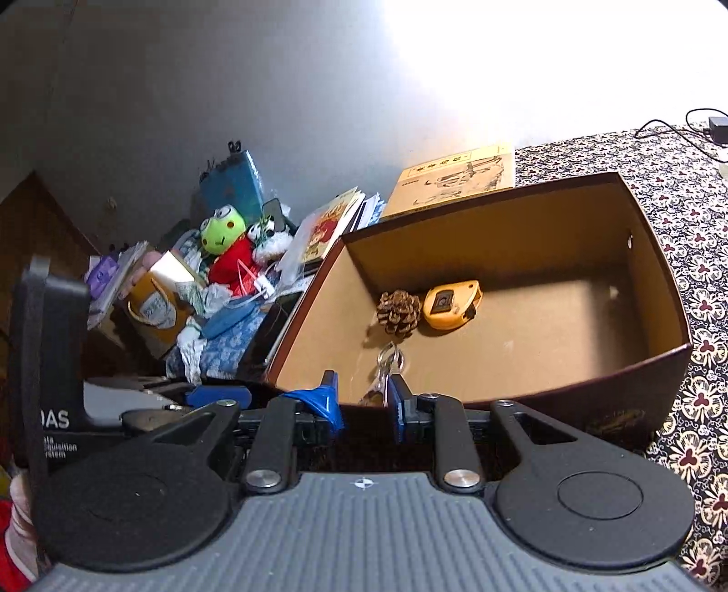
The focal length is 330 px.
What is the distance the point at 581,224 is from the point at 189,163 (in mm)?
1056

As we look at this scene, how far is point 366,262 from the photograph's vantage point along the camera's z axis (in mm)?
414

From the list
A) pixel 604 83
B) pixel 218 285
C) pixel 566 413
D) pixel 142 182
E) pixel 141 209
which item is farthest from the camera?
pixel 141 209

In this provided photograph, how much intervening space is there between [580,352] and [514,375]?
6.5cm

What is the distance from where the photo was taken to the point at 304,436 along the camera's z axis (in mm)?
91

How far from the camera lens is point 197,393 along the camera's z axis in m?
0.206

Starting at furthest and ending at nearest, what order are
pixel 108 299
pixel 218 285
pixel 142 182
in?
1. pixel 142 182
2. pixel 108 299
3. pixel 218 285

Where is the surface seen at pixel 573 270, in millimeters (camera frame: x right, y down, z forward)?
(225, -28, 317)

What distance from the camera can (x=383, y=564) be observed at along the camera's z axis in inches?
1.49

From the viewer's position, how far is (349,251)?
404mm

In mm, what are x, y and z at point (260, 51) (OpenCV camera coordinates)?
(-237, -550, 589)

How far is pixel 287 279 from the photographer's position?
64.6cm

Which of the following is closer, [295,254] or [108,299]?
[295,254]

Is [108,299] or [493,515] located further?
[108,299]

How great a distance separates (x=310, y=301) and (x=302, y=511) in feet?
0.978

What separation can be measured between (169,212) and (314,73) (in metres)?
0.861

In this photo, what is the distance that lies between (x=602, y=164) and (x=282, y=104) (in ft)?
2.198

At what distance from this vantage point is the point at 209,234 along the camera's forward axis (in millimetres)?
795

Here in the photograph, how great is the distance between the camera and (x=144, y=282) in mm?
687

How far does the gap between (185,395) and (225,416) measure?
0.150 metres

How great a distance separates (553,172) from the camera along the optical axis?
0.463 metres

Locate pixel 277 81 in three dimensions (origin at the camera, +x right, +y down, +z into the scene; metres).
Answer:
(-0.200, -0.487, 0.638)

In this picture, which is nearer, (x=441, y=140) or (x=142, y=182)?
(x=441, y=140)
